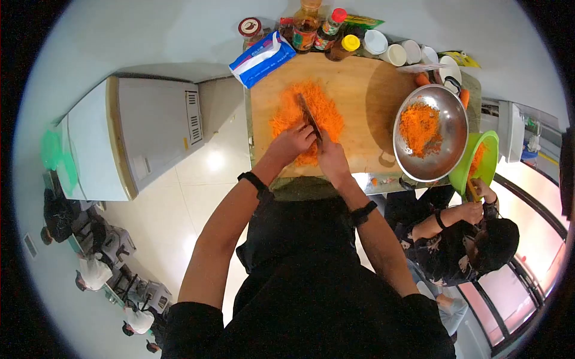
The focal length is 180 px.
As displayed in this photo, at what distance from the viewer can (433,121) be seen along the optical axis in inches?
21.72

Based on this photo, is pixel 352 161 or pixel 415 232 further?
pixel 415 232

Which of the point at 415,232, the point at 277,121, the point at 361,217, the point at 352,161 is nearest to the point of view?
the point at 361,217

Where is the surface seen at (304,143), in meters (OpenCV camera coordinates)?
(0.030, -0.080, 0.468)

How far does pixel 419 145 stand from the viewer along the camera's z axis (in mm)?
596

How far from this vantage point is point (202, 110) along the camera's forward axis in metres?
1.193

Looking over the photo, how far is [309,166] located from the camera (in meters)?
0.620

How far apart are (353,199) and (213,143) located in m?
1.185

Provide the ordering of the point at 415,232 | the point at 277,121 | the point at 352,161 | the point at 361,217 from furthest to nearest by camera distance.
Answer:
the point at 415,232
the point at 352,161
the point at 277,121
the point at 361,217

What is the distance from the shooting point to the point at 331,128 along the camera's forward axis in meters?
0.561

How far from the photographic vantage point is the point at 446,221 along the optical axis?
0.570 meters

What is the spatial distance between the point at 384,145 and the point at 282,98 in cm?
39.8

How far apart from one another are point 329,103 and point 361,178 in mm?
305

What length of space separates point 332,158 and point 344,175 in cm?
5.2

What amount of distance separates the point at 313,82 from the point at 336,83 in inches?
2.93

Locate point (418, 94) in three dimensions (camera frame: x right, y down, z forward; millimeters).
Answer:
(457, -295, 509)

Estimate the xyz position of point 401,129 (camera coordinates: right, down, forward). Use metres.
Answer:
(0.401, -0.168, 0.582)

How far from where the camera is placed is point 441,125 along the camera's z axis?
0.548 m

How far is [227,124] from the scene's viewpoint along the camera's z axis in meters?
1.280

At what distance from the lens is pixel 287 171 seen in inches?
24.39

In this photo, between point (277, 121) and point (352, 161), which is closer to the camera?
point (277, 121)

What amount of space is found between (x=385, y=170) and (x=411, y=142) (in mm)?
155

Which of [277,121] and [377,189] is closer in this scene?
[277,121]
